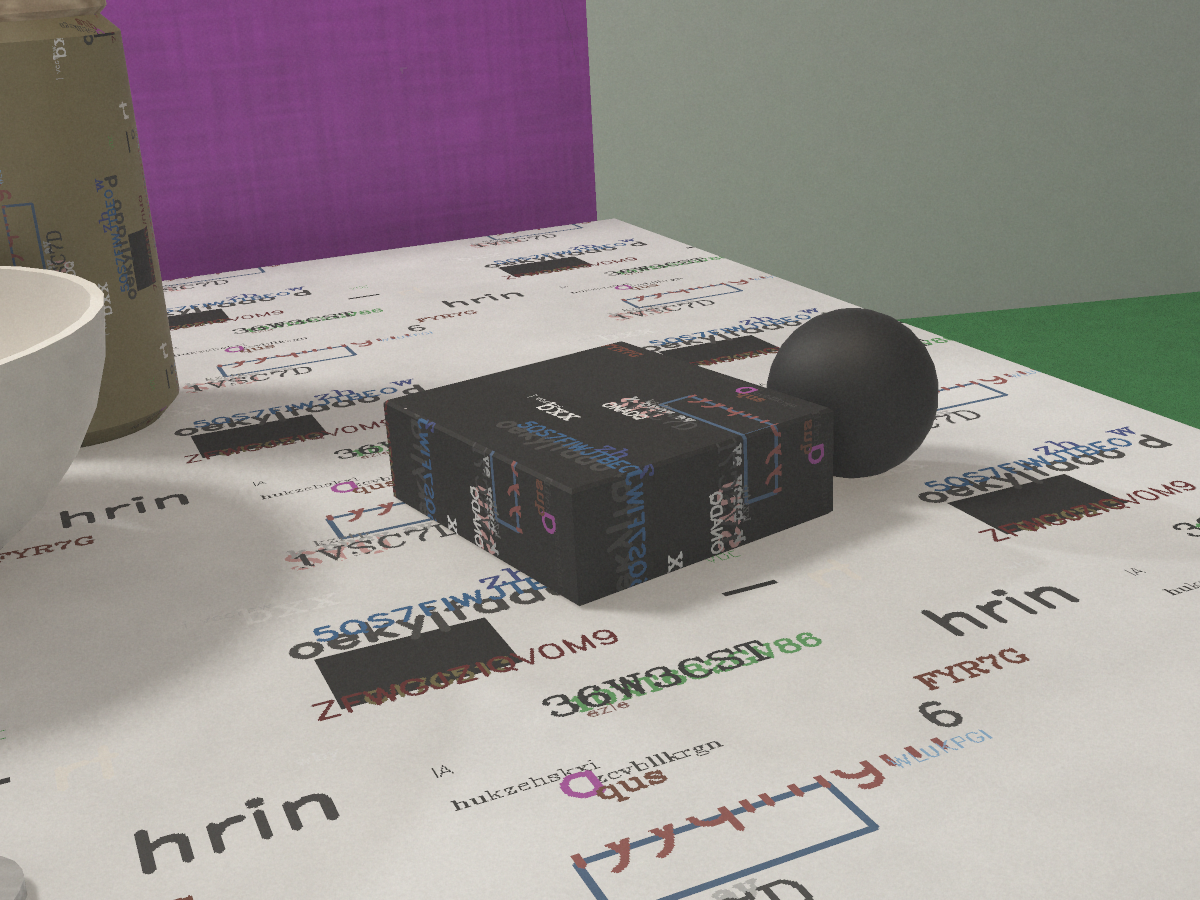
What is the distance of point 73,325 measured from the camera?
11.86 inches

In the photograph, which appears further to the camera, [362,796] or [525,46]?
[525,46]

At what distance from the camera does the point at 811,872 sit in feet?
0.678

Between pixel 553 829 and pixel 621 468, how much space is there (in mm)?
93

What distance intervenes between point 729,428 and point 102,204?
19.5 cm

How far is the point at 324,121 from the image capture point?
66.8 centimetres

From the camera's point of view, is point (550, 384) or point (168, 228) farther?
point (168, 228)

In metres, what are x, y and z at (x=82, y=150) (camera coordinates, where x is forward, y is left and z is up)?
(0.379, 0.142, 0.082)

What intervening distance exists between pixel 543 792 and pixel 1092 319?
3.831 metres

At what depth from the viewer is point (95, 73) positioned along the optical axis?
0.380 meters

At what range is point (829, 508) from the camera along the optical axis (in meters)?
0.331

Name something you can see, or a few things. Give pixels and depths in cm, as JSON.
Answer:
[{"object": "box", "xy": [610, 465], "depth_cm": 29.5}]

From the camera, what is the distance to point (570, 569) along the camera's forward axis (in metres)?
0.290

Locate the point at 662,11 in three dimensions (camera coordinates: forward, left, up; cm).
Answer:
(350.5, -15.9, 111.2)

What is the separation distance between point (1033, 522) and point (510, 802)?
15.5 cm

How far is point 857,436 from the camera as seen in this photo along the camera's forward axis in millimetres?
331

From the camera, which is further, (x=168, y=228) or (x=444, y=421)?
(x=168, y=228)

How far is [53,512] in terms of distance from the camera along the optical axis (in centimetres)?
35.9
